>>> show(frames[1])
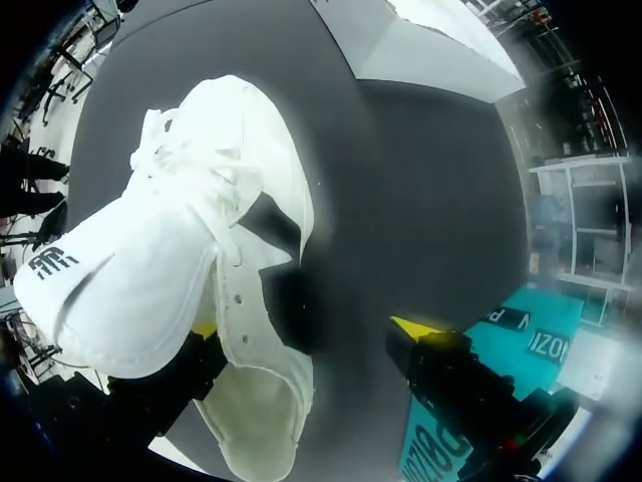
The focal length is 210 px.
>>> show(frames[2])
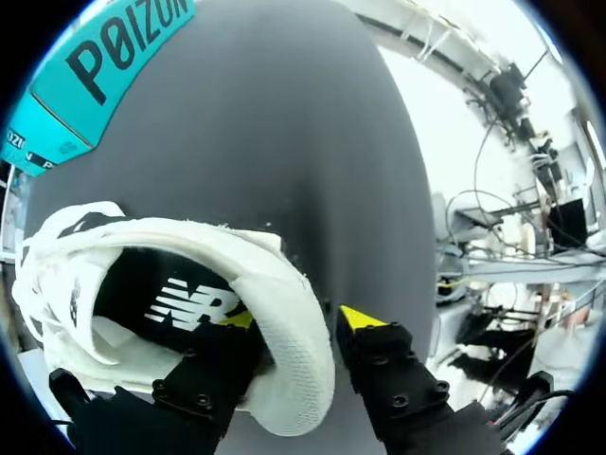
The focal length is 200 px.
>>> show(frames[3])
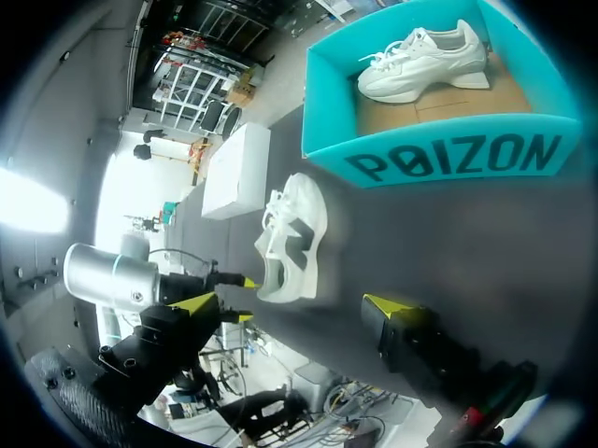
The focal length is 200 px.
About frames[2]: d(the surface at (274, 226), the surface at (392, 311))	5.2in
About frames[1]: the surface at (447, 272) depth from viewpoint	8.1in
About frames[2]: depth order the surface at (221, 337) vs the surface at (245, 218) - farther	the surface at (245, 218)
